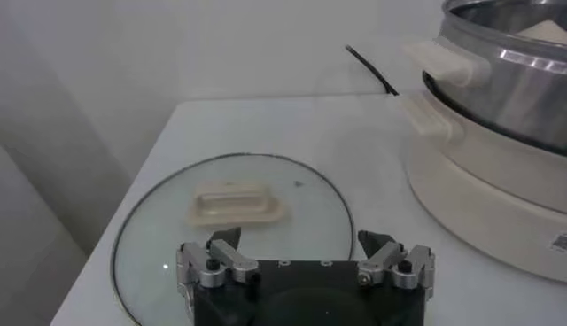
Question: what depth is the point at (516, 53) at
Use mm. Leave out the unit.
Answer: 228

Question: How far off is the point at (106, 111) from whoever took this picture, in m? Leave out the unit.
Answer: 0.620

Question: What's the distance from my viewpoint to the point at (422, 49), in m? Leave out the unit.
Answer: 0.286

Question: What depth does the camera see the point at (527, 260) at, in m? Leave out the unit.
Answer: 0.294

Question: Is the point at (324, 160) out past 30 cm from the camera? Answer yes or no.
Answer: yes

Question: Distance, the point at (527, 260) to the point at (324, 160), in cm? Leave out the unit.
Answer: 27.1

